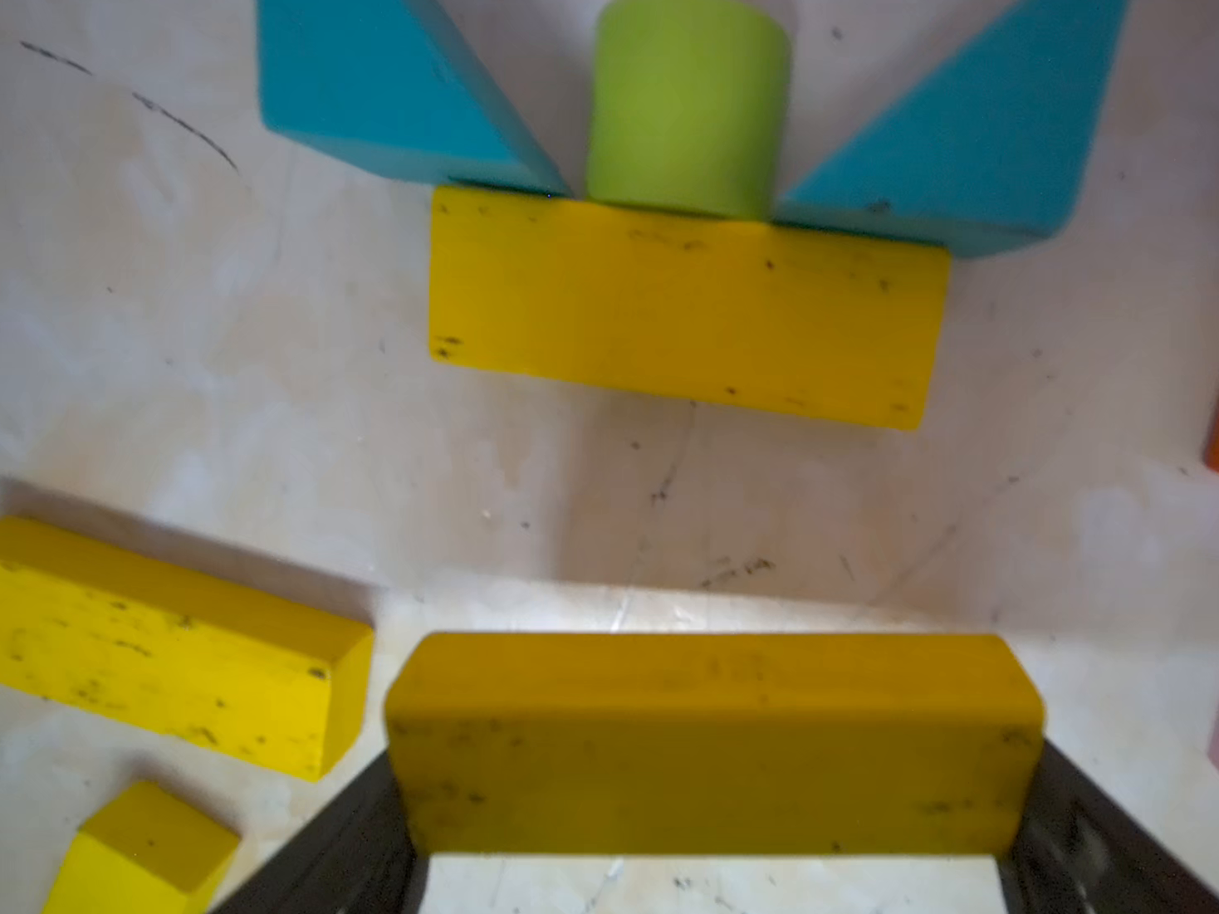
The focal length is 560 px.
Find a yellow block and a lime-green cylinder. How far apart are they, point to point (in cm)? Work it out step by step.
Yellow block: pixel (720, 311), depth ~ 9.8 cm
Lime-green cylinder: pixel (692, 56), depth ~ 9.0 cm
Gap in the image plane ~ 3.7 cm
Depth gap = 9.8 - 9.0 = 0.8 cm
Total distance = sqrt(gap in the image plane**2 + depth gap**2) = sqrt(3.7**2 + 0.8**2) = 3.8 cm
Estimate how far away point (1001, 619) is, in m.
0.119
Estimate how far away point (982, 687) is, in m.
0.078
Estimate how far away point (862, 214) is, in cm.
8.3
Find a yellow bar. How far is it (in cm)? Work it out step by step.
Location: (565, 744)
Edge pixels: (390, 743), (1041, 745)
Apparent size = sqrt((1041 - 390)**2 + (745 - 743)**2) = 651 px
True size ~ 9.0 cm
Distance from the camera = focal length * true size / apparent size = 560 * 9.0 / 651 = 7.7 cm
